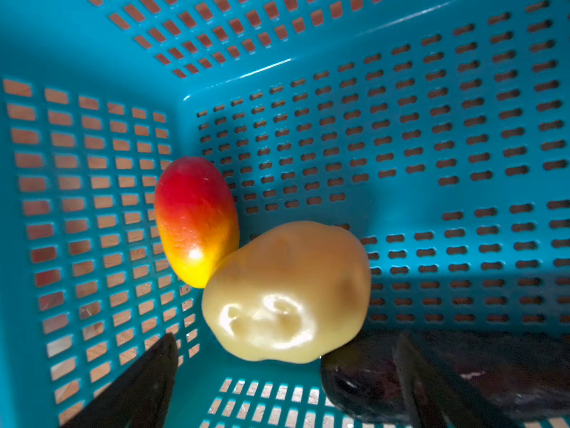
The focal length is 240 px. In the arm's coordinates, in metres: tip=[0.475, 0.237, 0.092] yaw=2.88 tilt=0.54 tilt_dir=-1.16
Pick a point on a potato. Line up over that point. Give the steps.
Potato: pixel (284, 293)
Going straight down, the gripper lands at: (297, 323)
Error right in the picture: about -0.006 m
Error up in the picture: about 0.012 m
Picture right, in the arm's axes = (cos(yaw), sin(yaw)) = (cos(2.88), sin(2.88)) = (-0.966, 0.259)
Picture up, in the arm's axes = (-sin(yaw), cos(yaw)) = (-0.259, -0.966)
Move = error right * picture right + error up * picture up = -0.006 * (-0.966, 0.259) + 0.012 * (-0.259, -0.966) = (0.003, -0.013) m
Target = tip + move = (0.475, 0.237) + (0.003, -0.013) = (0.478, 0.224) m
Length of the move = sqrt(0.003^2 + (-0.013)^2) = 0.013 m
Already lined up (within 0.02 m)? 0.013 < 0.02, so yes
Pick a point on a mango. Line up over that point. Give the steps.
Mango: pixel (195, 218)
Going straight down, the gripper lands at: (297, 323)
Error right in the picture: about -0.064 m
Error up in the picture: about 0.042 m
Picture right, in the arm's axes = (cos(yaw), sin(yaw)) = (cos(2.88), sin(2.88)) = (-0.966, 0.259)
Picture up, in the arm's axes = (-sin(yaw), cos(yaw)) = (-0.259, -0.966)
Move = error right * picture right + error up * picture up = -0.064 * (-0.966, 0.259) + 0.042 * (-0.259, -0.966) = (0.051, -0.057) m
Target = tip + move = (0.475, 0.237) + (0.051, -0.057) = (0.526, 0.180) m
Length of the move = sqrt(0.051^2 + (-0.057)^2) = 0.076 m
Already lined up (within 0.02 m)? 0.076 >= 0.02, so no
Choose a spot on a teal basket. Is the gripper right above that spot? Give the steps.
Teal basket: pixel (436, 111)
Going straight down, the gripper lands at: (297, 323)
Error right in the picture: about 0.063 m
Error up in the picture: about 0.098 m
Picture right, in the arm's axes = (cos(yaw), sin(yaw)) = (cos(2.88), sin(2.88)) = (-0.966, 0.259)
Picture up, in the arm's axes = (-sin(yaw), cos(yaw)) = (-0.259, -0.966)
Move = error right * picture right + error up * picture up = 0.063 * (-0.966, 0.259) + 0.098 * (-0.259, -0.966) = (-0.086, -0.078) m
Target = tip + move = (0.475, 0.237) + (-0.086, -0.078) = (0.389, 0.159) m
Length of the move = sqrt((-0.086)^2 + (-0.078)^2) = 0.116 m
Lined up (within 0.02 m)? 0.116 >= 0.02, so no
